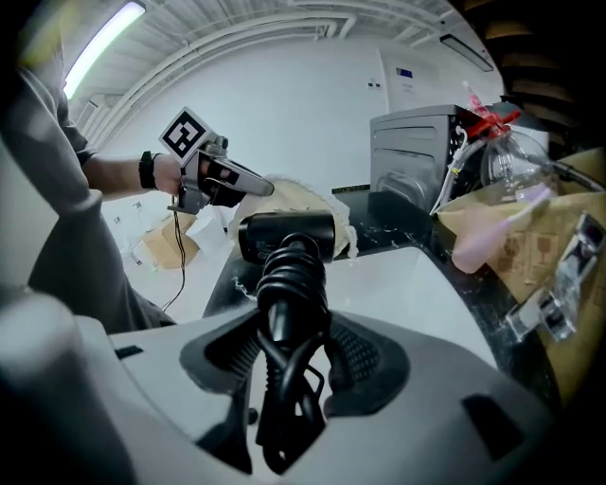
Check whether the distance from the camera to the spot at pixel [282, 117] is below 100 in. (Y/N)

Y.

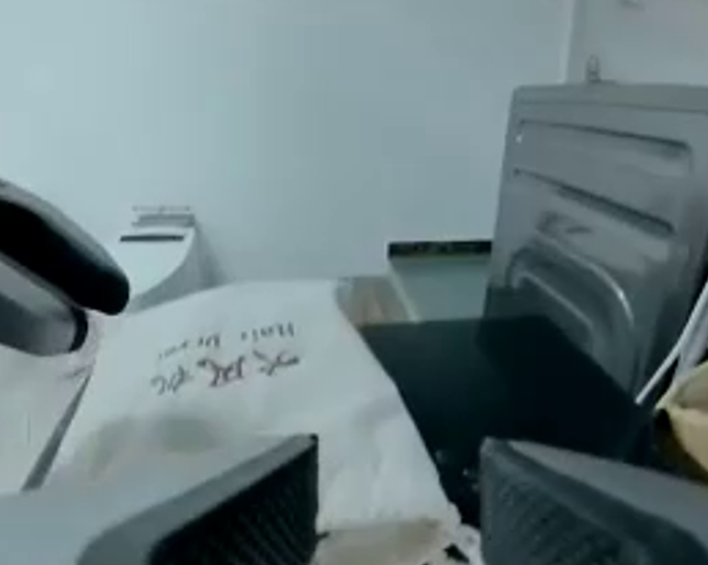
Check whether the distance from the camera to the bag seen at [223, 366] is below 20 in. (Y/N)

Y.

